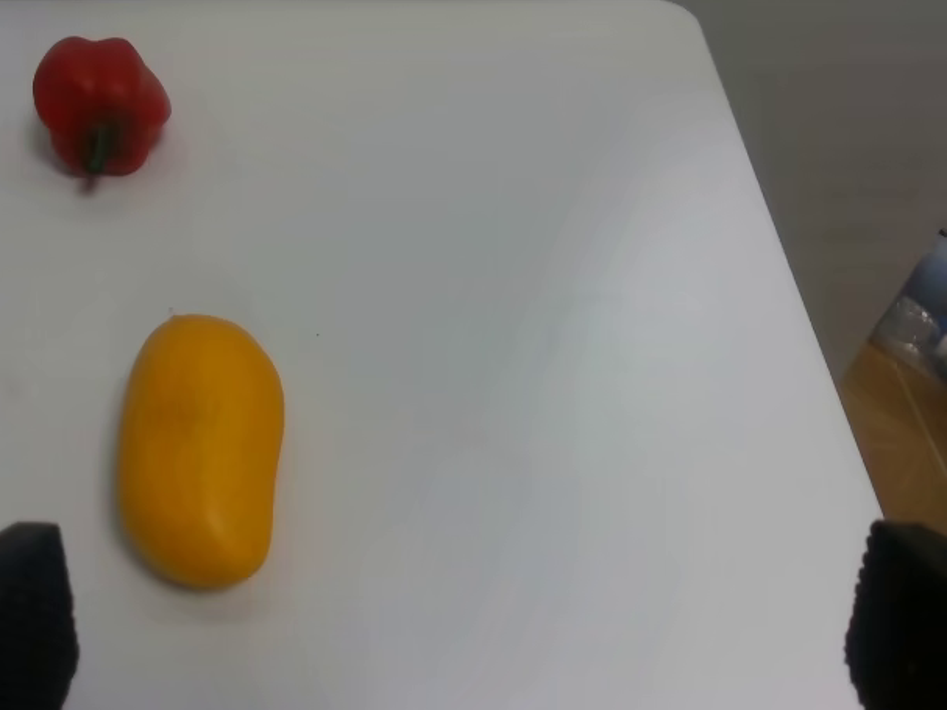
**Would a 400 mm advance of the TCP along its approach vector fall short of the mango at (203, 408)?**
nope

**To grab the mango at (203, 408), do I steer left or right?**
left

